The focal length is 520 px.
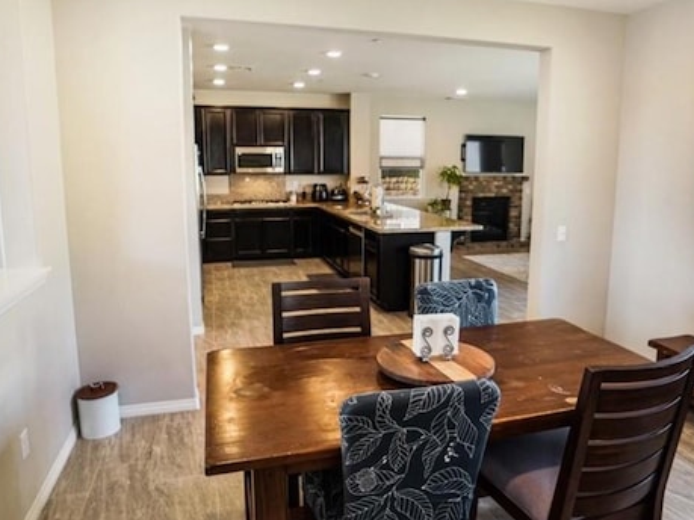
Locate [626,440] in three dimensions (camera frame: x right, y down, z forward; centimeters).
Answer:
(86, 55, 156)

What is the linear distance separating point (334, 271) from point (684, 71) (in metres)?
5.06

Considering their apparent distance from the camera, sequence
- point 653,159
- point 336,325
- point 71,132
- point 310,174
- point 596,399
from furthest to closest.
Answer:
point 310,174 → point 653,159 → point 71,132 → point 336,325 → point 596,399

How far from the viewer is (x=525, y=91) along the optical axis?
8.00 metres

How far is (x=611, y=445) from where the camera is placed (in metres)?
1.55

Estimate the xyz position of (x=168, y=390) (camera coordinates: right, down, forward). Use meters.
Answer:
(-1.12, 0.82, 3.35)

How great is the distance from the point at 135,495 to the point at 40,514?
387 mm

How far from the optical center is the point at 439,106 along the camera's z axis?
29.9ft

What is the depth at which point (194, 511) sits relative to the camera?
8.09ft

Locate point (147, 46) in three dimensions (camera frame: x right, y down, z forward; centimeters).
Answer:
(-113, -122, 294)

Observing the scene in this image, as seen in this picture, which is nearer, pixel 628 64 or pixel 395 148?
pixel 628 64

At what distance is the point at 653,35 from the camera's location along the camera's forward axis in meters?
3.50

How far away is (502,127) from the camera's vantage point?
9.52 m

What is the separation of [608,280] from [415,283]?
191 cm

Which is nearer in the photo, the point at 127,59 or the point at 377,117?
the point at 127,59

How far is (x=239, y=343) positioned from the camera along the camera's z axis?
461 centimetres

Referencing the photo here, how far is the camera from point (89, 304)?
312cm

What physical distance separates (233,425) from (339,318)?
3.09 ft

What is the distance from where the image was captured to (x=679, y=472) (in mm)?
2677

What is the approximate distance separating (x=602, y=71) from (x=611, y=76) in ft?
0.30

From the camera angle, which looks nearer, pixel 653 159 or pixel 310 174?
pixel 653 159

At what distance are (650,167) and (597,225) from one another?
1.91 feet

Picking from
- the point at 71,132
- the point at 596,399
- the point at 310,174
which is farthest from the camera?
the point at 310,174
